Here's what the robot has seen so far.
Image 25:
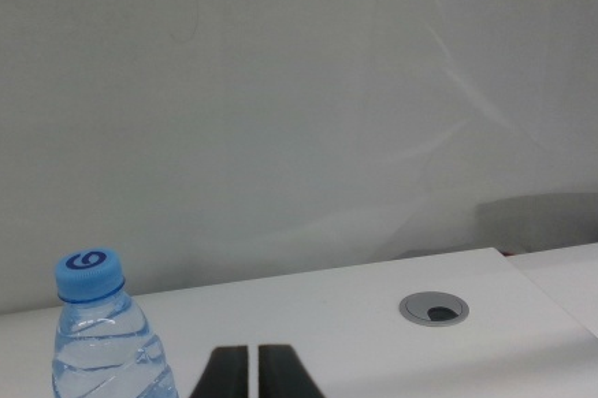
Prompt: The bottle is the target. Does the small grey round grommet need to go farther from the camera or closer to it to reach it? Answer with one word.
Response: closer

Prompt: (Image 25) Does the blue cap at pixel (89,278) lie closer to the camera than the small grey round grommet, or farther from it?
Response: closer

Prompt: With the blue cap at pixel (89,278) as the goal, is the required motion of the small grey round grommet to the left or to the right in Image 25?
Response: left

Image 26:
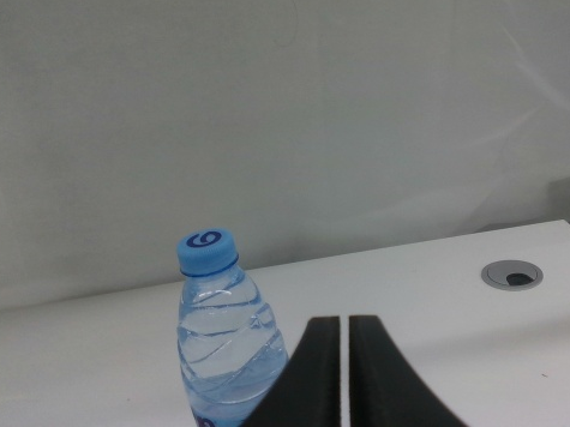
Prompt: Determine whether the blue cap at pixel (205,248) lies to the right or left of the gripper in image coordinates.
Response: left

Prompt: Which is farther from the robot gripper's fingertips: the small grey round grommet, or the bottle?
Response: the small grey round grommet

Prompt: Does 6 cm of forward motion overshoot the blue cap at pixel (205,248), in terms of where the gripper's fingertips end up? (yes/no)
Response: no

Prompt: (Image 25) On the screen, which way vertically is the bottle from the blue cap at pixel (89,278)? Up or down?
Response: down

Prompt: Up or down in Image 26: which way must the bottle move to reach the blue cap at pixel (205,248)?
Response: up

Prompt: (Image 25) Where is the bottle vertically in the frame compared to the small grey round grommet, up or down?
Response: down

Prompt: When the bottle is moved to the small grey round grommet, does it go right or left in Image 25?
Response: right

